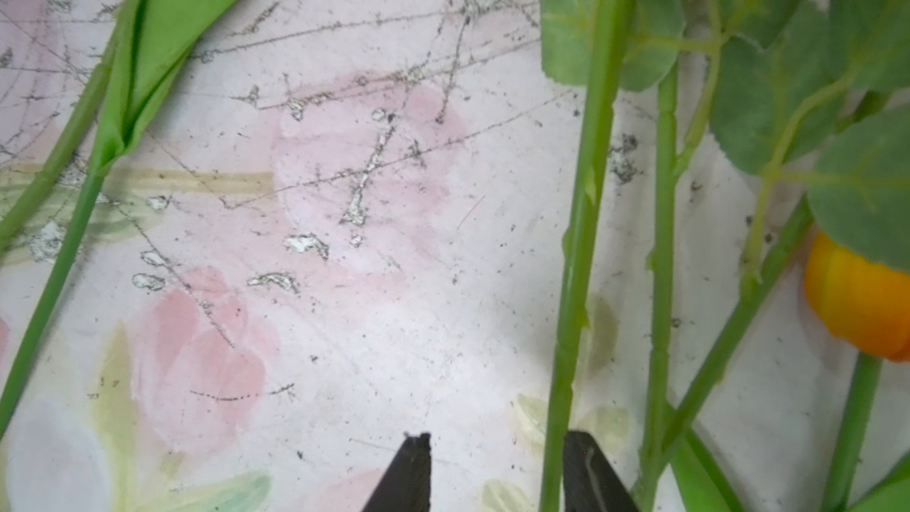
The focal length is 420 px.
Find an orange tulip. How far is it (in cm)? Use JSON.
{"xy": [902, 311], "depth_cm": 8.9}
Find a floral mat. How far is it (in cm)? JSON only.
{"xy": [352, 304], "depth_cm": 14.9}
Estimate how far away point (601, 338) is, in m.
0.132
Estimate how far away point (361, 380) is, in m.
0.151
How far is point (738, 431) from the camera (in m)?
0.126
